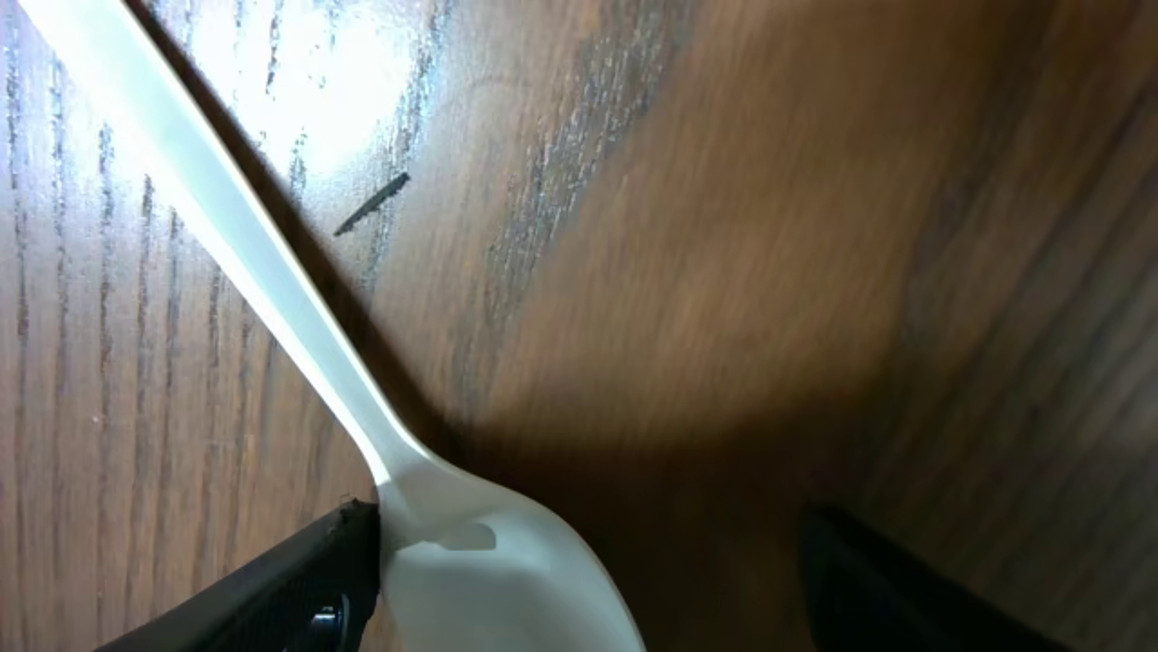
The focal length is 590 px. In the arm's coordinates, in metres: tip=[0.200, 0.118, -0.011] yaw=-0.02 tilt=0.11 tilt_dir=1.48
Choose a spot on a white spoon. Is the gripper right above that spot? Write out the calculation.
White spoon: at (496, 582)
Going straight down, the gripper lands at: (577, 534)
Gap right in the picture ≈ -0.013 m
Gap up in the picture ≈ -0.010 m
Picture right, in the arm's axes = (cos(yaw), sin(yaw)) = (cos(-0.02), sin(-0.02)) = (1.000, -0.020)
Picture up, in the arm's axes = (-sin(yaw), cos(yaw)) = (0.020, 1.000)
Move = gap right × picture right + gap up × picture up = -0.013 × (1.000, -0.020) + (-0.010) × (0.020, 1.000) = (-0.013, -0.010) m
Goal = tip + move = (0.200, 0.118) + (-0.013, -0.010) = (0.187, 0.108) m
Distance to move = √((-0.013)² + (-0.010)²) = 0.016 m
Lined up (within 0.02 m)? 0.016 < 0.02, so yes
